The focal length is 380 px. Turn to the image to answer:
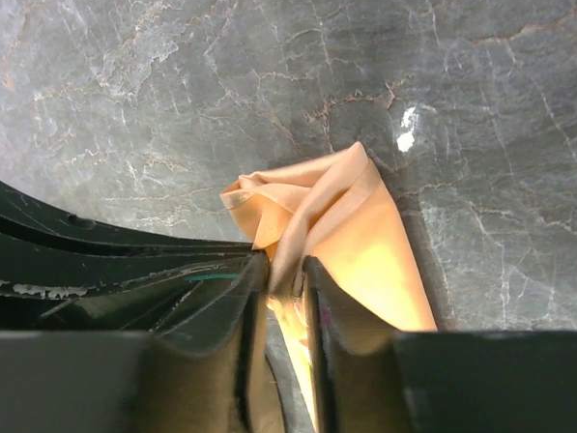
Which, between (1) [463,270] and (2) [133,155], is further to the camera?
(2) [133,155]

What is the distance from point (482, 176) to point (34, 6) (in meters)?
0.336

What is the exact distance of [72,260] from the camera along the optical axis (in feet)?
0.398

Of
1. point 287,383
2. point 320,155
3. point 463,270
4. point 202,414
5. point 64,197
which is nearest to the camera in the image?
point 202,414

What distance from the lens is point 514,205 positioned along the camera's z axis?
142 mm

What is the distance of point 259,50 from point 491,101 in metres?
0.107

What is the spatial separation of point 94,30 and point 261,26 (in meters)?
0.146

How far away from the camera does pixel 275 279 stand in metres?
0.161

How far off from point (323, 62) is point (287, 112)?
31 mm

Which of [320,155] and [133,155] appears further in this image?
[133,155]

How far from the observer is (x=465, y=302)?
170 mm

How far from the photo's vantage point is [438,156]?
0.151m

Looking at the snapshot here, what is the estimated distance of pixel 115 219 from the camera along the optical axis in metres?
0.347

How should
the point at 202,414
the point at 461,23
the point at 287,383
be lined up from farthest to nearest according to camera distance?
the point at 287,383
the point at 461,23
the point at 202,414

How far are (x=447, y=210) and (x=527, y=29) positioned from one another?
2.76 inches

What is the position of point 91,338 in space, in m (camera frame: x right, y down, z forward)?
(-0.018, 0.011, 0.035)

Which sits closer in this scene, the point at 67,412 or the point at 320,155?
the point at 67,412

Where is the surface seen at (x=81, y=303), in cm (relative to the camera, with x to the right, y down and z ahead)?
(-6.9, 2.9, 12.7)

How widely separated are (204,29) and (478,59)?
13.6 centimetres

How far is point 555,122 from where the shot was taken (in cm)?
12.4

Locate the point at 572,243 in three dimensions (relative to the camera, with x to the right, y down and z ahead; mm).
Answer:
(103, 10, 135)

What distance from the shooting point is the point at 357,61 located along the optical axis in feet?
0.509

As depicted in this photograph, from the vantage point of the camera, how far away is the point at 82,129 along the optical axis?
31.6 centimetres
